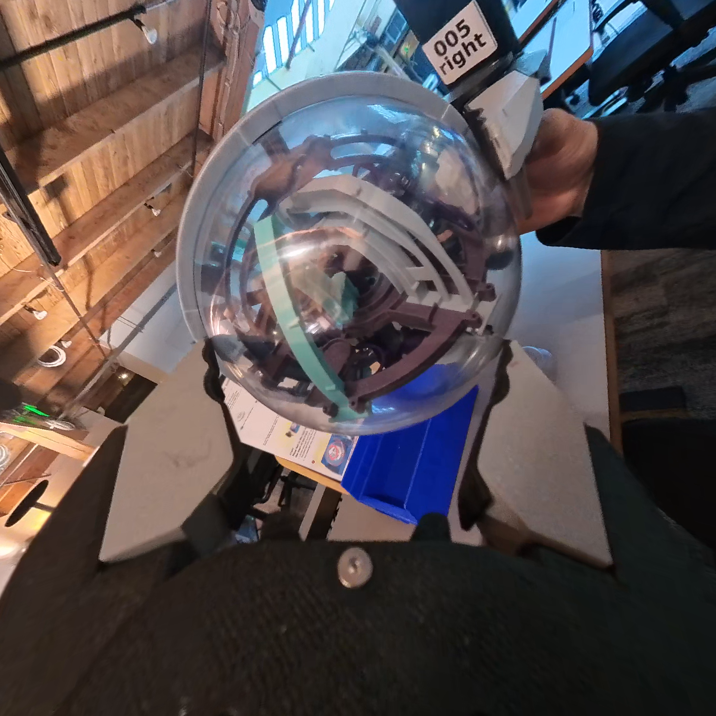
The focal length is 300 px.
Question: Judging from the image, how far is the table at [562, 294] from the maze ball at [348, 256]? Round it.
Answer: 60cm.

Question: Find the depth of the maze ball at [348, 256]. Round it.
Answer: 10cm.

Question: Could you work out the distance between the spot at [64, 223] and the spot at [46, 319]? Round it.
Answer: 151cm.

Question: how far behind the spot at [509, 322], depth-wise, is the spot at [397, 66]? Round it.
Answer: 456cm.

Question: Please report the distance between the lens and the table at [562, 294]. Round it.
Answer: 56cm.

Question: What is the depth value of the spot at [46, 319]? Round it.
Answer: 413cm.

